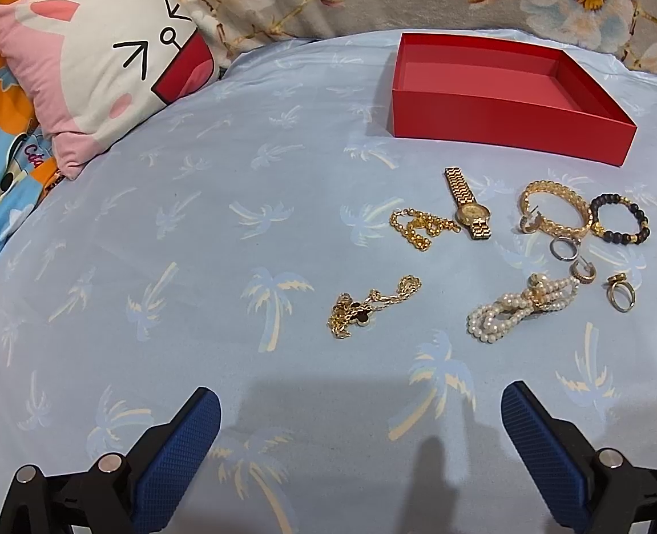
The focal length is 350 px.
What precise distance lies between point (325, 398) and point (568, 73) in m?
0.50

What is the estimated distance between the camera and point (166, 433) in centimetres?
8.0

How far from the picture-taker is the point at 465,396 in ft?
0.48

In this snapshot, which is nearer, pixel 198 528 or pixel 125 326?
pixel 198 528

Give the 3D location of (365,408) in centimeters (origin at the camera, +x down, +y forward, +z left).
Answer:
(6.4, 15.0, -1.6)

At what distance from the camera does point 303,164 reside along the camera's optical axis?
0.951ft

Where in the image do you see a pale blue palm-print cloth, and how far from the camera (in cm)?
(186,268), 22.5 cm

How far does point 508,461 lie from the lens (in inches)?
4.76

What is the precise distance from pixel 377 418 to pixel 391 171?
0.19m

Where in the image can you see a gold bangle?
[552,208]

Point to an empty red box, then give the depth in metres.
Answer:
(506,91), 0.359 metres

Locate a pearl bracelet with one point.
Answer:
(520, 307)

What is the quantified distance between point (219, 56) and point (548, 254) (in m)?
0.67

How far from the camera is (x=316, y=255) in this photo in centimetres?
21.6

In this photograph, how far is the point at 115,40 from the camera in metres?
0.36

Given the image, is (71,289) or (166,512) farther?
(71,289)

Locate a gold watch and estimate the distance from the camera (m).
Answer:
[467, 205], 0.222 m

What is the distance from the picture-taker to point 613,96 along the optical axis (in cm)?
34.1

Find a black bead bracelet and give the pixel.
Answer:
[620,219]

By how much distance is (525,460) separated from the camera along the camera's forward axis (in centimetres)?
8.2

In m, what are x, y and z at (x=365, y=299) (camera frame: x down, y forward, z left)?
(0.018, 0.189, -0.020)

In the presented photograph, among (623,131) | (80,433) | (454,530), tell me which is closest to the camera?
(454,530)

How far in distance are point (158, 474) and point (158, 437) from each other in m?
0.01
